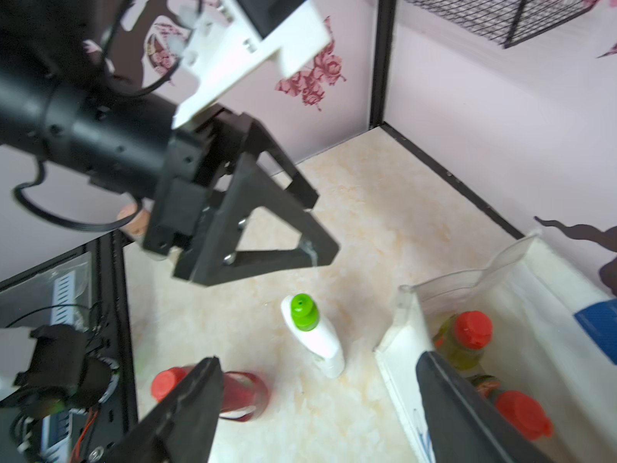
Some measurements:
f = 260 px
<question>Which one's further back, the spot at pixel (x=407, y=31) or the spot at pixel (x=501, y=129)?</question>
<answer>the spot at pixel (x=407, y=31)</answer>
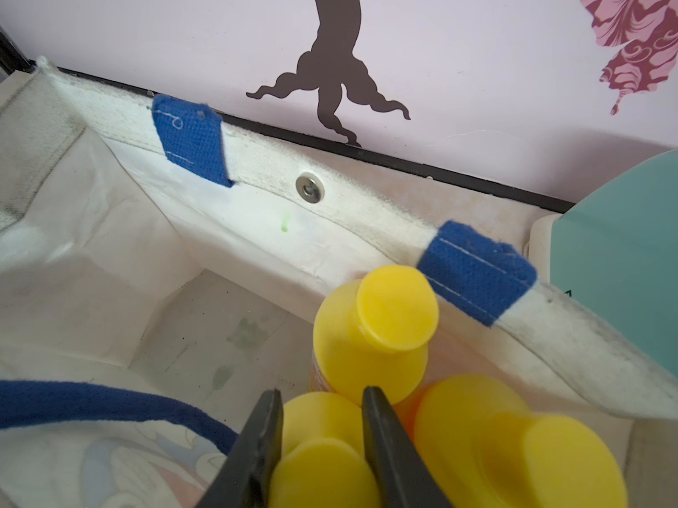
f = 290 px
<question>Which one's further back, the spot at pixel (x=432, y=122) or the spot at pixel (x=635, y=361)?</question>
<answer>the spot at pixel (x=432, y=122)</answer>
